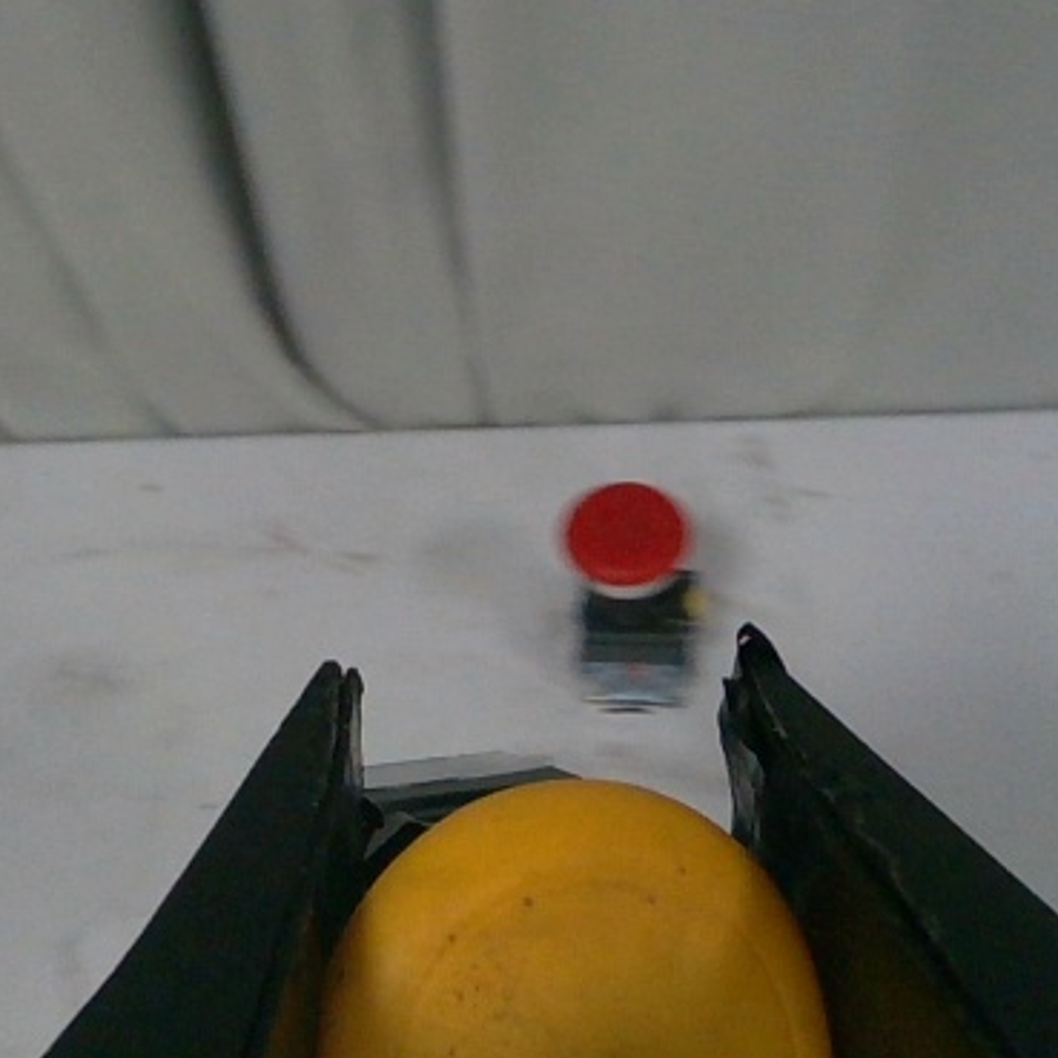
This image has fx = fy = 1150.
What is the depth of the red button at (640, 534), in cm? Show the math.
Physical span ≈ 3.6 cm
Edges: (566, 534), (689, 534)
Span in pixels = 689 - 566 = 123 px
Distance = focal length · physical span / span in pixels = 1150 · 3.6 / 123 = 33.7 cm
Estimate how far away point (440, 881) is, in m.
0.078
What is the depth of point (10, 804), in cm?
39.8
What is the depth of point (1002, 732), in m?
0.350
